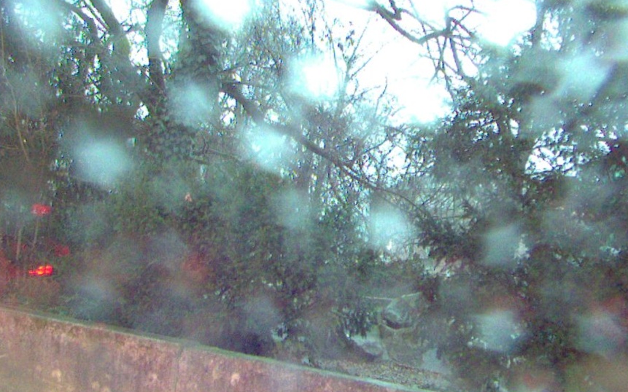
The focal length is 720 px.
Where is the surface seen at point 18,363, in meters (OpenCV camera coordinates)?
(-2.45, 1.33, 5.77)

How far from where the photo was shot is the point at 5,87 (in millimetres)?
8700

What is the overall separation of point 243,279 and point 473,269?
1.89m

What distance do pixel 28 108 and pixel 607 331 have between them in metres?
6.88

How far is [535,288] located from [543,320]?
328 millimetres

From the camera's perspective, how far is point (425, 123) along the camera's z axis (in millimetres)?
6130

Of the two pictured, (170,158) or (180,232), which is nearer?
(180,232)

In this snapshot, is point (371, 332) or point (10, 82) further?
point (10, 82)

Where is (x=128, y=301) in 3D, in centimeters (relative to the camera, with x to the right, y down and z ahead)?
(-172, 94, 656)

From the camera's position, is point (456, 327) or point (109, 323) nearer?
point (456, 327)

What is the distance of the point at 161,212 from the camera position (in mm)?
6507

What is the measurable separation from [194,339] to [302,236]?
132 centimetres

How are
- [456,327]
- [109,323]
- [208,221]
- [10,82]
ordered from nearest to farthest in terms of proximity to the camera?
1. [456,327]
2. [208,221]
3. [109,323]
4. [10,82]

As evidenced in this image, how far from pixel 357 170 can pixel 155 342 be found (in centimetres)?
813

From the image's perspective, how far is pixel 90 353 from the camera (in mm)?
5378

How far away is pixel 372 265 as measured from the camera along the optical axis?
20.7 ft

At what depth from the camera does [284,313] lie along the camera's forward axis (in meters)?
5.93

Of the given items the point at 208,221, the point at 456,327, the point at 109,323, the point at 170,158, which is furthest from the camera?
the point at 170,158

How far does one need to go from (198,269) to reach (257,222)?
2.14ft

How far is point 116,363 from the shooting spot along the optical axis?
524 centimetres

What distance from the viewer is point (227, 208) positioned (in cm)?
624

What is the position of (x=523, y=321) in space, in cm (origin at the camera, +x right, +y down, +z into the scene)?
(162, 94, 557)

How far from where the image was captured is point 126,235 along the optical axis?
21.3ft
